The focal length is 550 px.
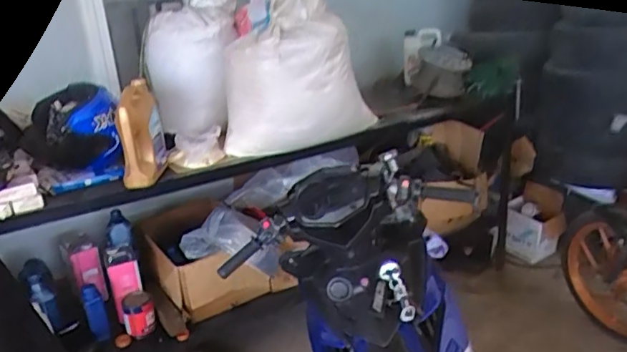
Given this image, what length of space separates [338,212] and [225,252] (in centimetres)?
80.4

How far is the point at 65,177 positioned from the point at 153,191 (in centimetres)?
28.3

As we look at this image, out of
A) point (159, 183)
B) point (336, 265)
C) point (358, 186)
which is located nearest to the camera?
point (358, 186)

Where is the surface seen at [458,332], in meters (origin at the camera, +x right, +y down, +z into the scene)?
(0.401, 0.433, 1.532)

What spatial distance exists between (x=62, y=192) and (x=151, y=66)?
2.515 feet

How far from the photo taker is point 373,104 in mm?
2589

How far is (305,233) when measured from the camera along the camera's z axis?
1.258m

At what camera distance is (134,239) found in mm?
2287

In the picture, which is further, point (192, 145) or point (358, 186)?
point (192, 145)

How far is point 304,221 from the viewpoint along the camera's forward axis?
1255mm

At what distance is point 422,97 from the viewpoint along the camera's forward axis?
255.8cm

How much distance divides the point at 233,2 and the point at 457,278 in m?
1.684

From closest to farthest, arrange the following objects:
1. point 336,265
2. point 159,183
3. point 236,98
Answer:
point 336,265, point 159,183, point 236,98

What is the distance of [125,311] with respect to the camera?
1.941 m

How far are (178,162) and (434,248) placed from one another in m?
1.053

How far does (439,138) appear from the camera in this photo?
2.657 metres

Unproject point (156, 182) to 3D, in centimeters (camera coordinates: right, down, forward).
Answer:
(-49.7, 1.9, 175.3)

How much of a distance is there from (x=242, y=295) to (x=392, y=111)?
1.073 m

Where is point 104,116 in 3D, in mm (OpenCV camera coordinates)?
(-650, -183, 1719)

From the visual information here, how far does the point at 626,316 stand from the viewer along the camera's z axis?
2.342 meters

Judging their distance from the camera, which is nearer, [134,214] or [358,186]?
[358,186]

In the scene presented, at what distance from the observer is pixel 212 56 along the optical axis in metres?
2.111

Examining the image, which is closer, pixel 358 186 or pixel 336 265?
pixel 358 186
